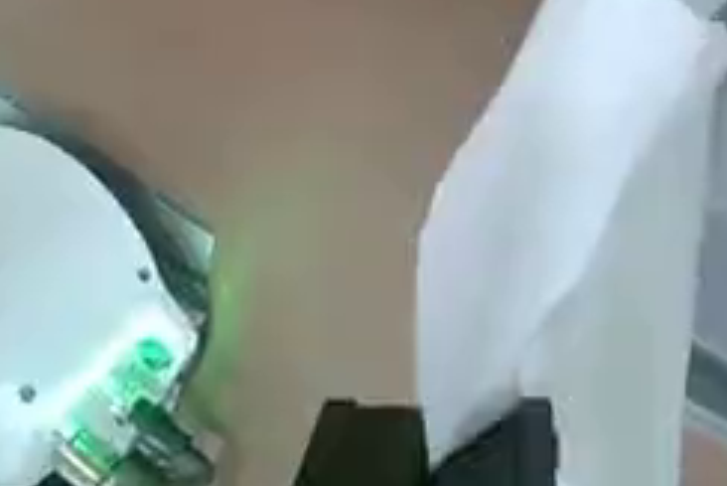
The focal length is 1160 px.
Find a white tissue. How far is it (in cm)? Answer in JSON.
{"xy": [555, 278], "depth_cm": 14.8}
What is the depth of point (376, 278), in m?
0.518
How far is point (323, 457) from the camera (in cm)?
12.9
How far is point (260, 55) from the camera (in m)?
0.483
